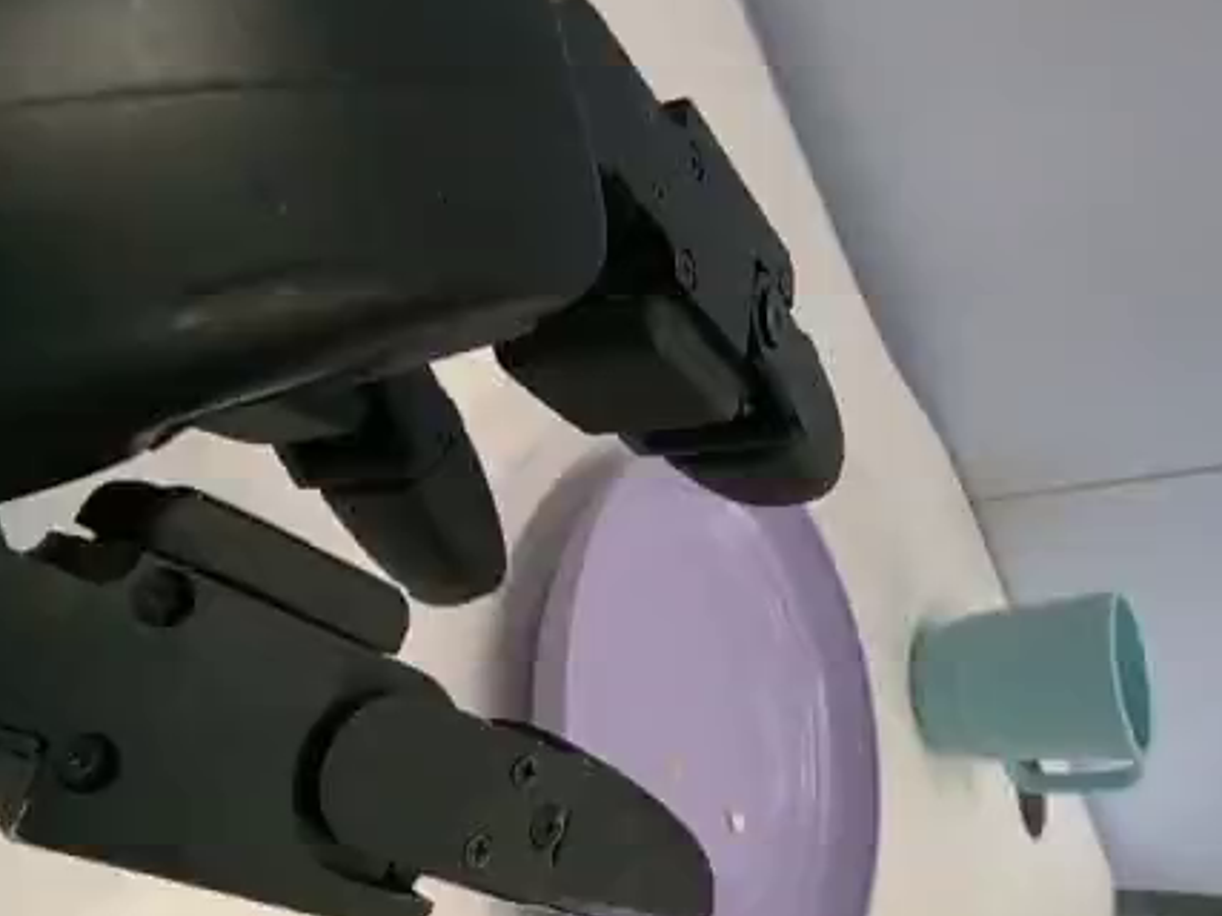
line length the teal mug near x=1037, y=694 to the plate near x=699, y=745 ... 8.3 inches
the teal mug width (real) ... 4.4 inches
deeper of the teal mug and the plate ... the teal mug
